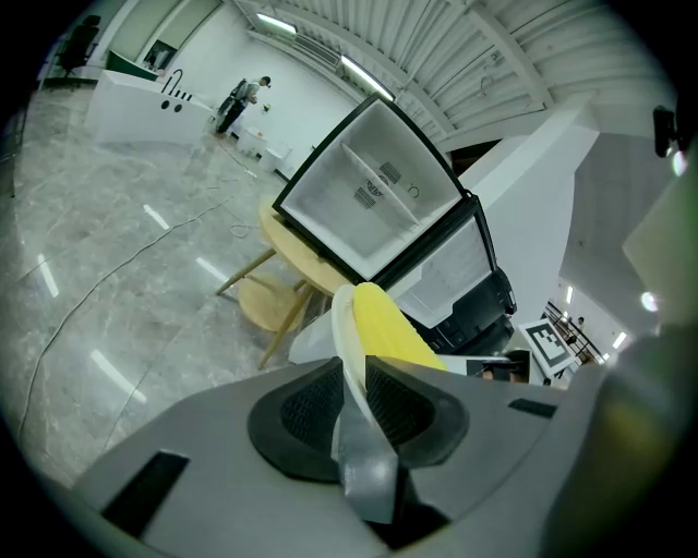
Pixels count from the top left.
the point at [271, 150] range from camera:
2731 millimetres
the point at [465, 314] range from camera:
955 millimetres
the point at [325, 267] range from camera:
526 millimetres
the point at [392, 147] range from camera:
515 millimetres
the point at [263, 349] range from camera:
878 millimetres
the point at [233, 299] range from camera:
921 millimetres
